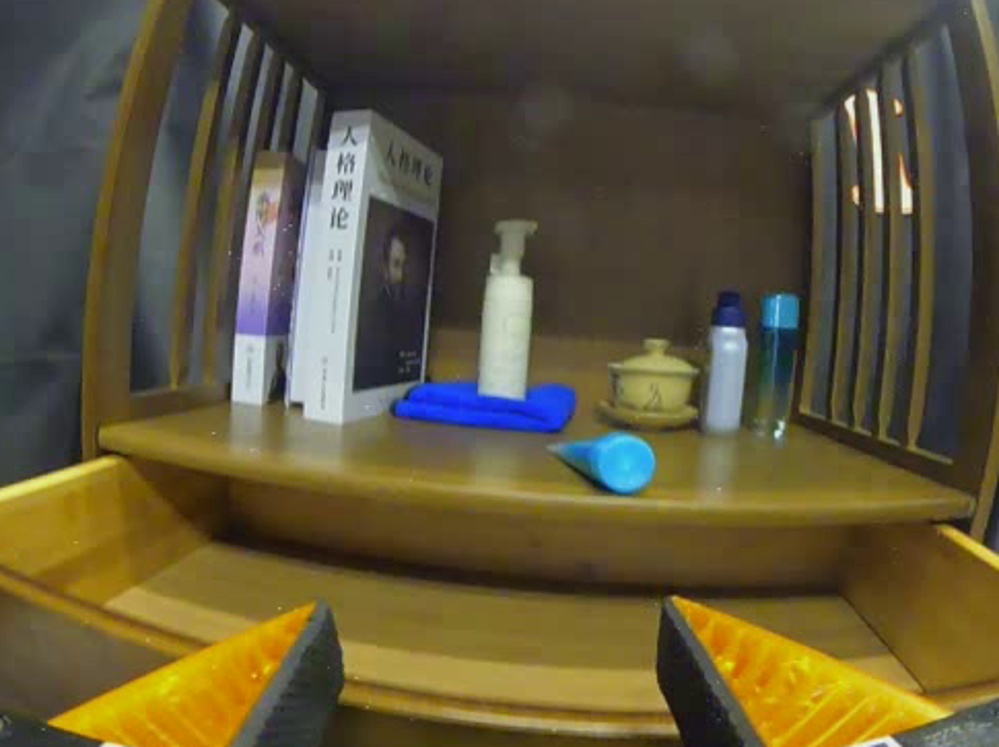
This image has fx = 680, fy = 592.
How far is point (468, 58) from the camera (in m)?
0.60
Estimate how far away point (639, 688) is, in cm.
31.9
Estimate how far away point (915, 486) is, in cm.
35.9
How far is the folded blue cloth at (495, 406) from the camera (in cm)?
56.4
